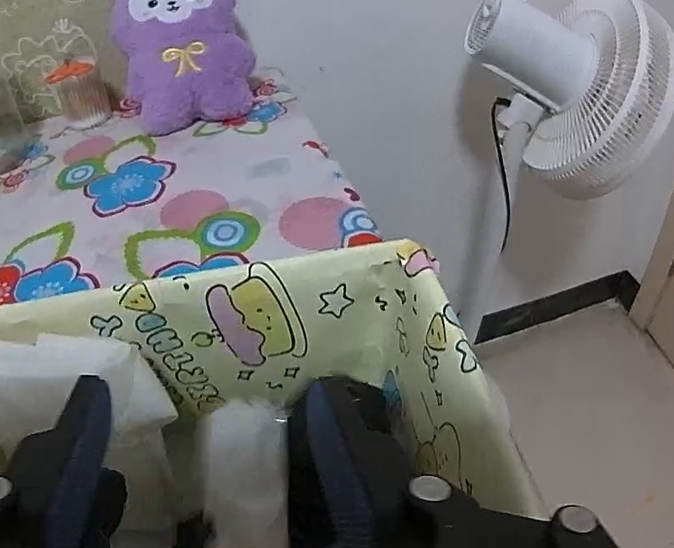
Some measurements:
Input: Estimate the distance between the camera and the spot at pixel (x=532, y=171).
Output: 64.9 centimeters.
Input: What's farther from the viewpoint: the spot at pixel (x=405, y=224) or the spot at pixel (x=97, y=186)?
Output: The spot at pixel (x=405, y=224).
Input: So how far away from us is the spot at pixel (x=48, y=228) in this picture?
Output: 38.0 centimeters.
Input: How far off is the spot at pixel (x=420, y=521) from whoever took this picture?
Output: 7.8 centimeters.
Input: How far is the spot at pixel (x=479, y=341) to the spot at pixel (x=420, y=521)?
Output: 118.7 centimeters.
